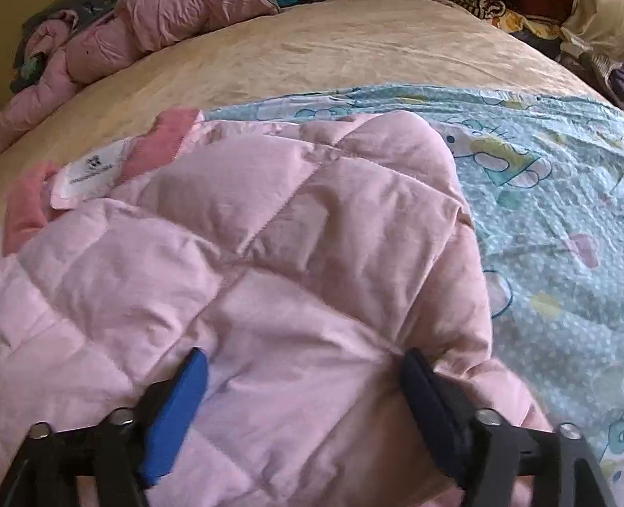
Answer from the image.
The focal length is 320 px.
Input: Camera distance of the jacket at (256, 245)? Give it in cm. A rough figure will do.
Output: I'd estimate 12 cm.
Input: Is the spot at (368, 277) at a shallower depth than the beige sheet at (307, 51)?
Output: yes
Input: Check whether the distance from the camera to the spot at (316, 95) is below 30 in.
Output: yes
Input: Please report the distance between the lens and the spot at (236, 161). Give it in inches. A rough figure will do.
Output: I'd estimate 6 in.
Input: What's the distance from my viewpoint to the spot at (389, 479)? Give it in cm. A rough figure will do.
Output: That's 8 cm.
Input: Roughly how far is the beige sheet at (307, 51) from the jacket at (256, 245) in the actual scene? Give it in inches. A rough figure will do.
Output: Best guess: 18 in.
